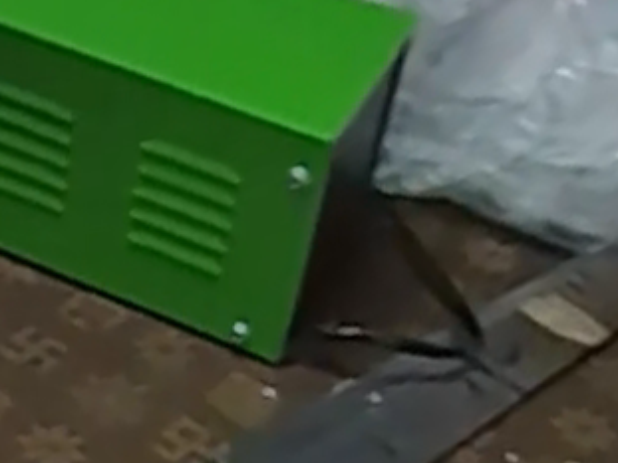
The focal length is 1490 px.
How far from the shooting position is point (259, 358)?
53.1 cm

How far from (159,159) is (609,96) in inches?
7.82

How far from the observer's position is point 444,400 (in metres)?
0.525

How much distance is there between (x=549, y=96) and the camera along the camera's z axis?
1.961 ft

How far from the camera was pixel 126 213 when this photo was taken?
51.9cm

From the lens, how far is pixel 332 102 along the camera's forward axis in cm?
53.8

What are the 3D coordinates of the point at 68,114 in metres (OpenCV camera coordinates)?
(-0.081, -0.040, 0.501)

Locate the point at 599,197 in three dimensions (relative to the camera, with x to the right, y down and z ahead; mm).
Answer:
(110, -12, 594)

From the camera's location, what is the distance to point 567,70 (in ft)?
1.957

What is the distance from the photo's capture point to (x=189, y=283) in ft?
1.716

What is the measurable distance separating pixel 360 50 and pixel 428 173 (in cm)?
8.3

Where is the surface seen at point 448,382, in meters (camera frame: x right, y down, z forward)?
(0.048, 0.053, 0.531)

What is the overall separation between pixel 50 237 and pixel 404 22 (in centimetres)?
14.6

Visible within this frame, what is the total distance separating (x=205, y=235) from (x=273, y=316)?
40mm

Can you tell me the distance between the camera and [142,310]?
0.534m

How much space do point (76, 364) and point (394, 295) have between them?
0.127 m

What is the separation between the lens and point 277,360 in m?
0.532

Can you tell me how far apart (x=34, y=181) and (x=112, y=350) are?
0.066 meters
